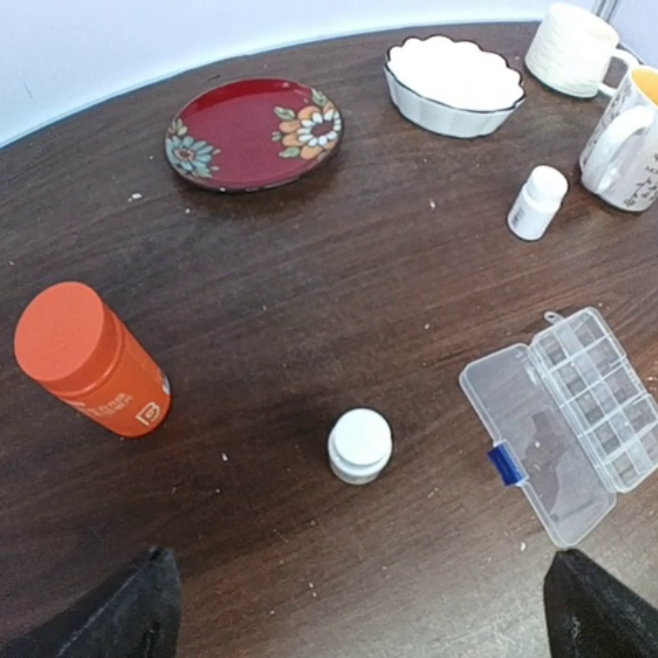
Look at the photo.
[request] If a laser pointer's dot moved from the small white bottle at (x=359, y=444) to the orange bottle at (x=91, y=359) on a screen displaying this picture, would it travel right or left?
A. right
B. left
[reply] B.
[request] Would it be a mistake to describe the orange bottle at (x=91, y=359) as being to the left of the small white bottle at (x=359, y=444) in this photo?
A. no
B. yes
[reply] A.
